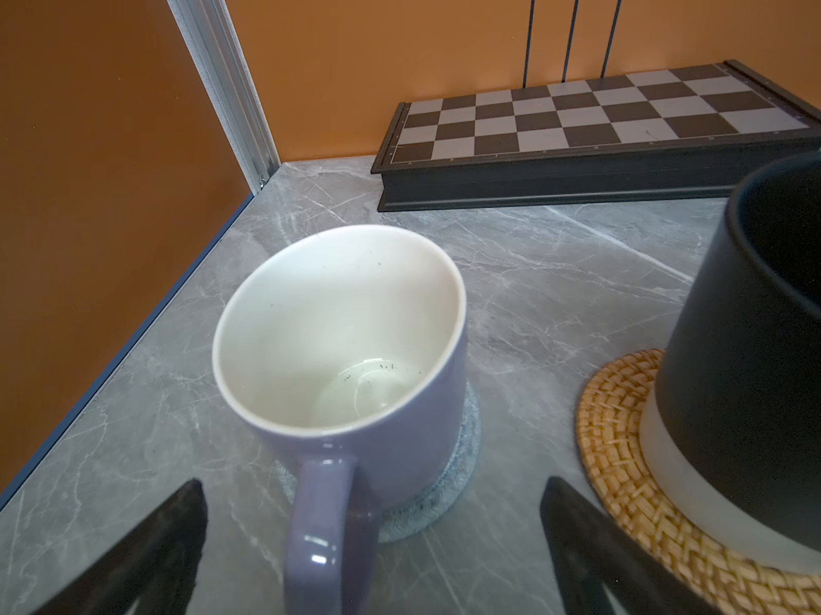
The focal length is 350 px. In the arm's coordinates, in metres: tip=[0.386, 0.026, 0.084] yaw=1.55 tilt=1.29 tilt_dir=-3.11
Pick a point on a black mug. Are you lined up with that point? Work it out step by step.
Black mug: at (767, 376)
Spot straight below the gripper: (398, 568)
Offset right in the picture ≈ 0.099 m
Offset up in the picture ≈ 0.014 m
Picture right, in the arm's axes = (cos(yaw), sin(yaw)) = (cos(1.55), sin(1.55)) = (0.021, 1.000)
Picture up, in the arm's axes = (-sin(yaw), cos(yaw)) = (-1.000, 0.021)
Move = offset right × picture right + offset up × picture up = 0.099 × (0.021, 1.000) + 0.014 × (-1.000, 0.021) = (-0.012, 0.099) m
Target = tip + move = (0.386, 0.026) + (-0.012, 0.099) = (0.374, 0.125) m
Distance to move = √((-0.012)² + 0.099²) = 0.100 m
Lined up (within 0.02 m)? 0.100 ≥ 0.02, so no
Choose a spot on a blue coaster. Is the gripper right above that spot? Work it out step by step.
Blue coaster: at (405, 519)
Spot straight below the gripper: (398, 568)
Offset right in the picture ≈ 0.004 m
Offset up in the picture ≈ 0.015 m
Picture right, in the arm's axes = (cos(yaw), sin(yaw)) = (cos(1.55), sin(1.55)) = (0.021, 1.000)
Picture up, in the arm's axes = (-sin(yaw), cos(yaw)) = (-1.000, 0.021)
Move = offset right × picture right + offset up × picture up = 0.004 × (0.021, 1.000) + 0.015 × (-1.000, 0.021) = (-0.015, 0.004) m
Target = tip + move = (0.386, 0.026) + (-0.015, 0.004) = (0.371, 0.030) m
Distance to move = √((-0.015)² + 0.004²) = 0.016 m
Lined up (within 0.02 m)? 0.016 < 0.02, so yes
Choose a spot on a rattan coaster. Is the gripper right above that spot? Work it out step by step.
Rattan coaster: at (740, 586)
Spot straight below the gripper: (398, 568)
Offset right in the picture ≈ 0.119 m
Offset up in the picture ≈ -0.010 m
Picture right, in the arm's axes = (cos(yaw), sin(yaw)) = (cos(1.55), sin(1.55)) = (0.021, 1.000)
Picture up, in the arm's axes = (-sin(yaw), cos(yaw)) = (-1.000, 0.021)
Move = offset right × picture right + offset up × picture up = 0.119 × (0.021, 1.000) + (-0.010) × (-1.000, 0.021) = (0.012, 0.119) m
Target = tip + move = (0.386, 0.026) + (0.012, 0.119) = (0.398, 0.145) m
Distance to move = √(0.012² + 0.119²) = 0.120 m
Lined up (within 0.02 m)? 0.120 ≥ 0.02, so no
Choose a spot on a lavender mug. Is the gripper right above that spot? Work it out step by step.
Lavender mug: at (340, 342)
Spot straight below the gripper: (398, 568)
Offset right in the picture ≈ -0.022 m
Offset up in the picture ≈ 0.087 m
Picture right, in the arm's axes = (cos(yaw), sin(yaw)) = (cos(1.55), sin(1.55)) = (0.021, 1.000)
Picture up, in the arm's axes = (-sin(yaw), cos(yaw)) = (-1.000, 0.021)
Move = offset right × picture right + offset up × picture up = -0.022 × (0.021, 1.000) + 0.087 × (-1.000, 0.021) = (-0.087, -0.020) m
Target = tip + move = (0.386, 0.026) + (-0.087, -0.020) = (0.299, 0.006) m
Distance to move = √((-0.087)² + (-0.020)²) = 0.089 m
Lined up (within 0.02 m)? 0.089 ≥ 0.02, so no
